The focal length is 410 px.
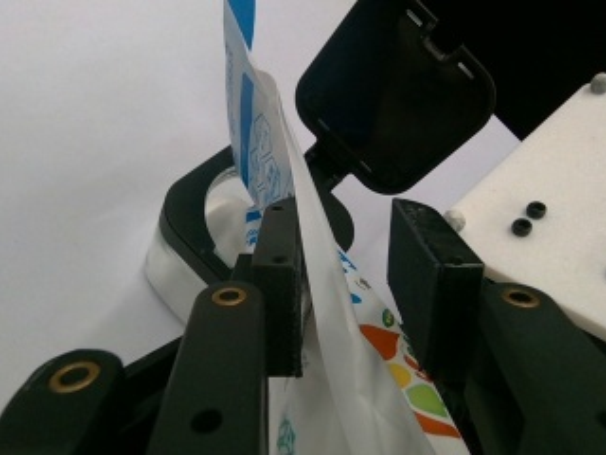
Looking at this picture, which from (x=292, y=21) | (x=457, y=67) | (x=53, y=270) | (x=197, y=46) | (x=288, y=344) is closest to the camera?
(x=288, y=344)

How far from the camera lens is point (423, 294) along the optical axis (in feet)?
0.274

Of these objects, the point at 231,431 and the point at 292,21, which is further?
the point at 292,21

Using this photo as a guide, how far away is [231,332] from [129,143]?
228 mm

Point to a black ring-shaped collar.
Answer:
[192, 201]

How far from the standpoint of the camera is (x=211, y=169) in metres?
0.179

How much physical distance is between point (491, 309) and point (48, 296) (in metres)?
0.209

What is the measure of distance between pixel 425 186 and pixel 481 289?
0.298 metres

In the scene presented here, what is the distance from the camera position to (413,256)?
8.8 centimetres

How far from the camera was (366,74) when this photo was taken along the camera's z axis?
0.178 m

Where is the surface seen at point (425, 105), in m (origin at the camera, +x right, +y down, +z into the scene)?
(0.051, -0.051, 0.172)

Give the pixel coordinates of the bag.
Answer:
(322, 313)

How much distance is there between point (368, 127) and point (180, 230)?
95mm

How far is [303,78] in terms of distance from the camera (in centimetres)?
19.3

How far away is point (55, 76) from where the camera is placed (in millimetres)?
256

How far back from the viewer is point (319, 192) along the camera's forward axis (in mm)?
201

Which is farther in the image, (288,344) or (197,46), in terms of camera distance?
(197,46)

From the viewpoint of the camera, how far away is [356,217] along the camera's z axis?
1.031 feet

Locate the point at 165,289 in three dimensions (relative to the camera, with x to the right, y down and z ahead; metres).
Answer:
(-0.072, 0.032, 0.216)
